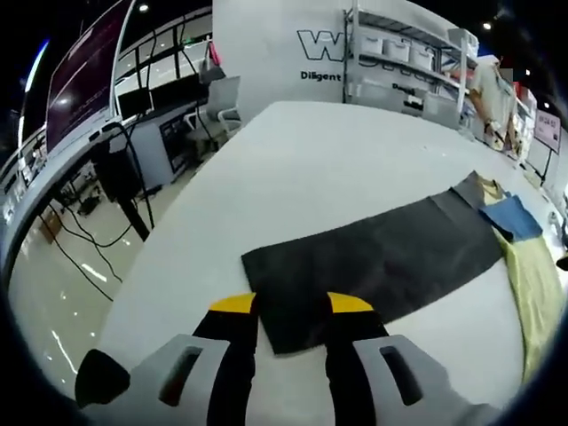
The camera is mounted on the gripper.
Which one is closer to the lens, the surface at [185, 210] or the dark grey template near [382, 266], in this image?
dark grey template near [382, 266]
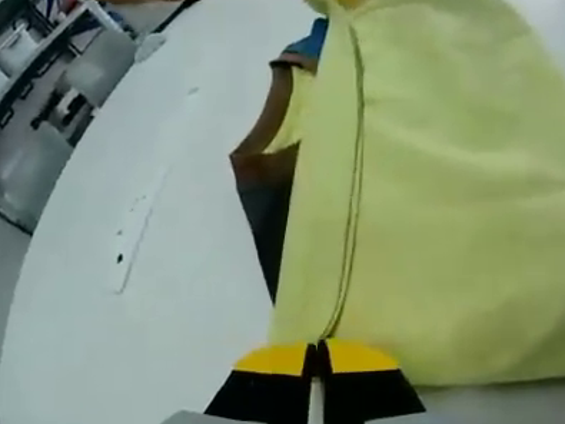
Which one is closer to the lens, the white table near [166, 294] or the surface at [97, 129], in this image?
white table near [166, 294]
